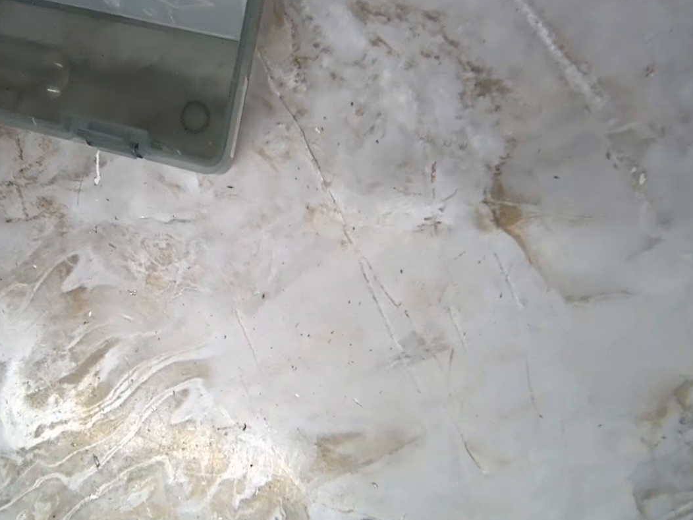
So how far away from us is the point at (659, 472) in this picture? Don't use digits.
Two hundred sixty-five millimetres.
How far back from the lens is the point at (678, 288)? Don't use digits.
Two hundred sixty-one millimetres.
Estimate the camera's range to the point at (190, 17). Don't use digits.
Two hundred six millimetres.
